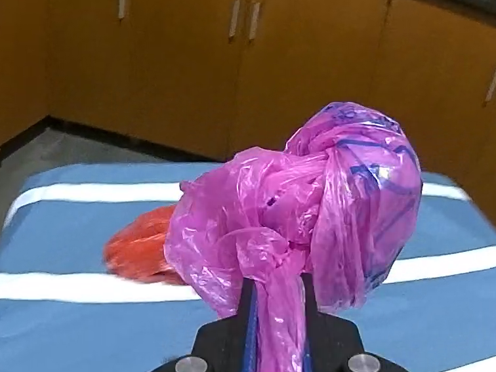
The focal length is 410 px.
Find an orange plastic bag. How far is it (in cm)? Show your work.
Location: (136, 247)
Edge pixels: (137, 217), (145, 281)
Apparent size = √((145 - 137)² + (281 - 217)²) = 64 px
True size ≈ 5.3 cm
Depth = focal length · true size / apparent size = 410 · 5.3 / 64 = 34.0 cm
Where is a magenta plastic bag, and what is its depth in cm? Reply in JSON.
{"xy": [329, 205], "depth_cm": 11.6}
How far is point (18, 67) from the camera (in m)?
1.140
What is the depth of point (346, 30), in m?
1.047
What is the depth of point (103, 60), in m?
1.228
